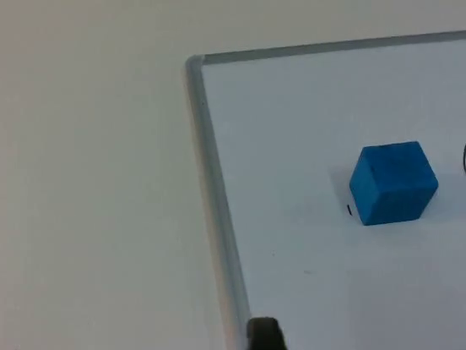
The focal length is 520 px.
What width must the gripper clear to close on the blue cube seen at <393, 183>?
around 7.4 cm
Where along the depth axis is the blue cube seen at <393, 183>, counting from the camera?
around 41.3 cm
